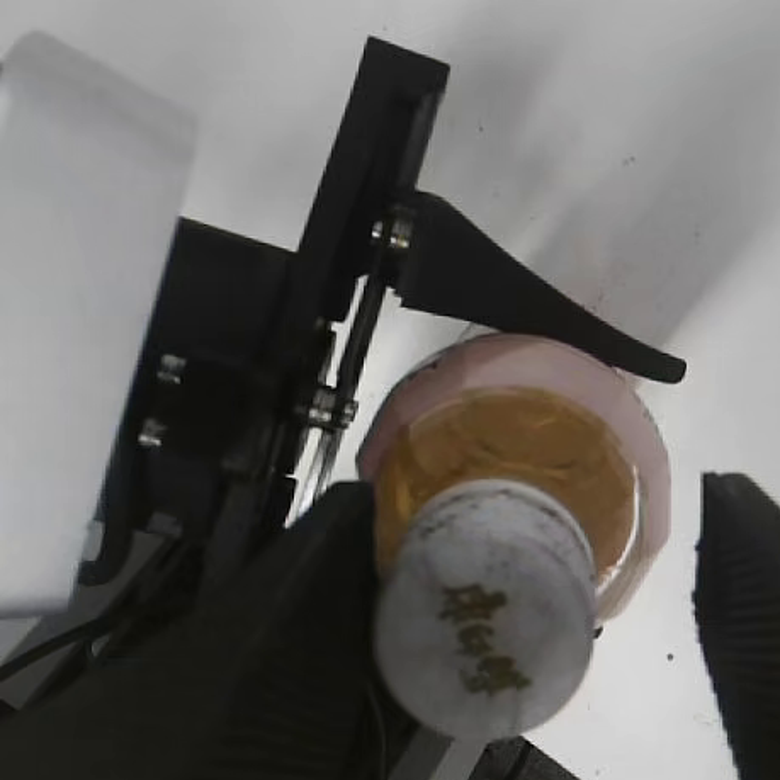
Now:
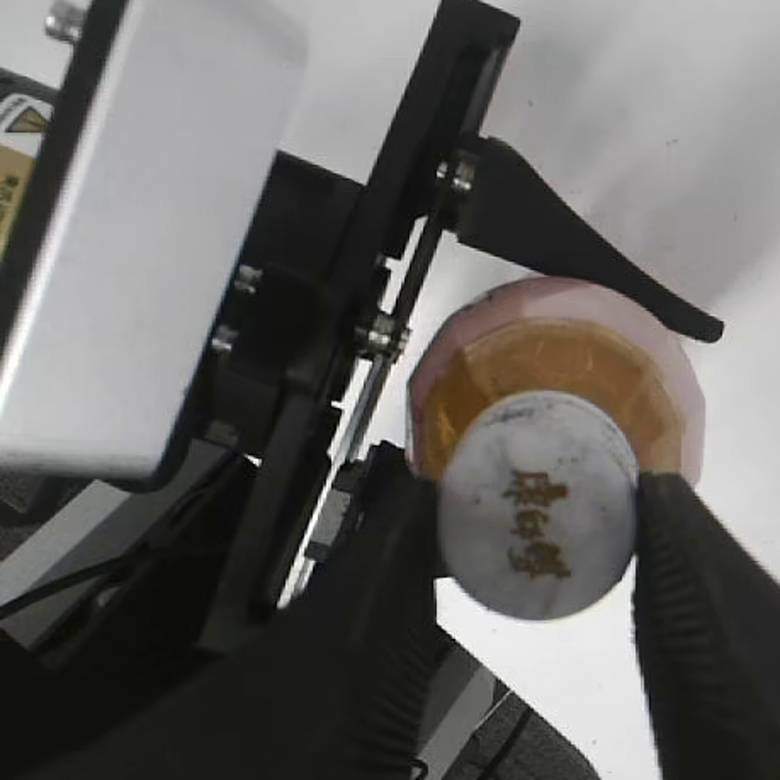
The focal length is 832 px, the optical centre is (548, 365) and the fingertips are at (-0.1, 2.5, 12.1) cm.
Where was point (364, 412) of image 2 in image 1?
[319, 479]
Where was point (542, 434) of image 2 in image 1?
[466, 543]
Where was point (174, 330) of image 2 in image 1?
[70, 461]
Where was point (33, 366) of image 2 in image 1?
out of view
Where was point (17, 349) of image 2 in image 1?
out of view
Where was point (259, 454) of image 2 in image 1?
[203, 544]
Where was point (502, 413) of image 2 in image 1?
[425, 526]
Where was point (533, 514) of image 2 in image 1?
[475, 630]
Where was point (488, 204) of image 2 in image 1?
[427, 263]
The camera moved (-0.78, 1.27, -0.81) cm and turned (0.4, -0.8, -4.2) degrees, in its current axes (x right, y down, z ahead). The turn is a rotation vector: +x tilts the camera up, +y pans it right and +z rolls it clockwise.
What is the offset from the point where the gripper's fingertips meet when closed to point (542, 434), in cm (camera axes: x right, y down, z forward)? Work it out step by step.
Match in image 1: (466, 543)
Lens distortion: small
Corrected for the turn = (466, 543) rotated by (-0.4, 0.8, 4.2) degrees = (465, 543)
Disparity in y = 543 - 434 = 109 px
Pixels from centre = 543 - 365 = 178 px
Depth = (focal length * move down - pixels from centre * move ahead) / disparity = (832 * 1.27 - 178 * (-0.81)) / 109 = (1056.64 - (-144.18)) / 109 = 1200.82 / 109 = 11.0 cm
Right of the camera = (x - centre x) * depth / focal length = (542 - 548) * 11.0 / 832 = -0.1 cm
Down from the camera = (y - centre y) * depth / focal length = (434 - 365) * 11.0 / 832 = 0.9 cm
From the fingertips = (right, down, depth) - fingertips = (-0.1, 0.9, 11.0) - (-0.1, 2.5, 12.1) = (0.0, -1.6, -1.1) cm
Would the fingertips close on that exact spot? no
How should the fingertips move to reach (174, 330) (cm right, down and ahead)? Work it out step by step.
Match in image 1: (70, 461)
Lens distortion: small
Corrected for the turn = (70, 461) rotated by (-0.4, 0.8, 4.2) degrees = (79, 432)
Disparity in y = 432 - 330 = 102 px
Pixels from centre = 432 - 365 = 67 px
Depth = (focal length * move down - pixels from centre * move ahead) / disparity = (832 * 1.27 - 67 * (-0.81)) / 102 = (1056.64 - (-54.27)) / 102 = 1110.91 / 102 = 10.9 cm
Right of the camera = (x - centre x) * depth / focal length = (174 - 548) * 10.9 / 832 = -4.9 cm
Down from the camera = (y - centre y) * depth / focal length = (330 - 365) * 10.9 / 832 = -0.5 cm
From the fingertips = (right, down, depth) - fingertips = (-4.9, -0.5, 10.9) - (-0.1, 2.5, 12.1) = (-4.8, -3.0, -1.2) cm
Would the fingertips close on that exact spot? no
